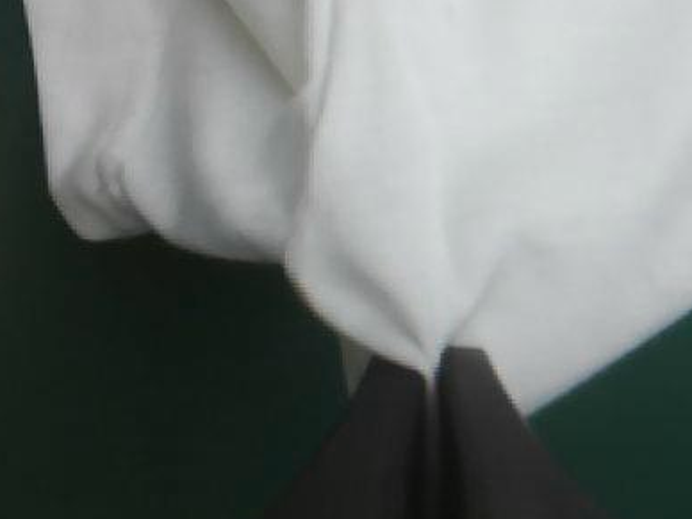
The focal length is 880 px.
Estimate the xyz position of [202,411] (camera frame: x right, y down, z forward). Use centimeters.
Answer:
(-3.1, 3.3, 20.4)

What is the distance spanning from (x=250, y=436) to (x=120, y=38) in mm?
96

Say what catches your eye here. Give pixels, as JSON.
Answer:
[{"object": "cloth", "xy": [578, 63]}]

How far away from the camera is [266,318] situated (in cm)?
19.7

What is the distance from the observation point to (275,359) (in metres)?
0.20

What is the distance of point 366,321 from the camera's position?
12.0cm

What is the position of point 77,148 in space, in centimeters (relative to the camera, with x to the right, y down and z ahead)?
(-4.6, -2.0, 15.8)

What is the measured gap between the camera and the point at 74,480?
0.21m

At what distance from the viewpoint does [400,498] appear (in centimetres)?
8.6

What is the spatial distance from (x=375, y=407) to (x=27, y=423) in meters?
0.12

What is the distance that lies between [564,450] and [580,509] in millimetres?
148

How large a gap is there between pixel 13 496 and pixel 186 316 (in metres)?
0.05

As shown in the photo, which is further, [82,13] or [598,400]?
[598,400]

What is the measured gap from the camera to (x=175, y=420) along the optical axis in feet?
0.67

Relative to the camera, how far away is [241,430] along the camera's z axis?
207mm

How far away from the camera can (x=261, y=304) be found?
0.20m
